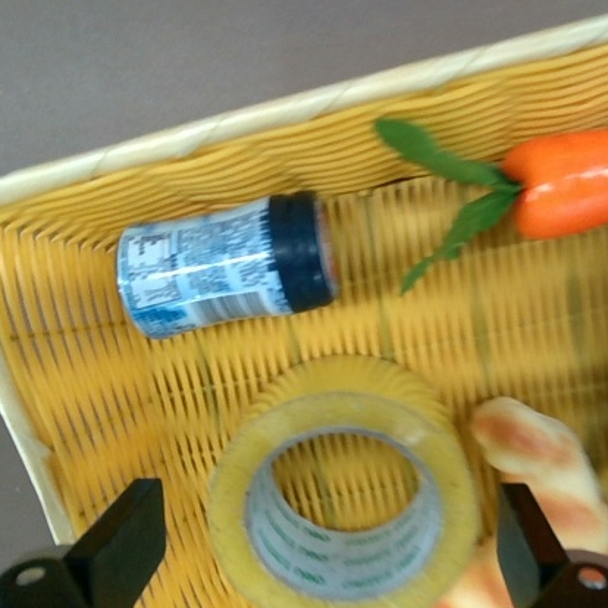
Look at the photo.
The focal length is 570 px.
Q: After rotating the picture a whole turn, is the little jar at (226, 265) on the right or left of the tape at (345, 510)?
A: left
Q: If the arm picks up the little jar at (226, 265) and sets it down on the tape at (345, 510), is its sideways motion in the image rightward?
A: yes
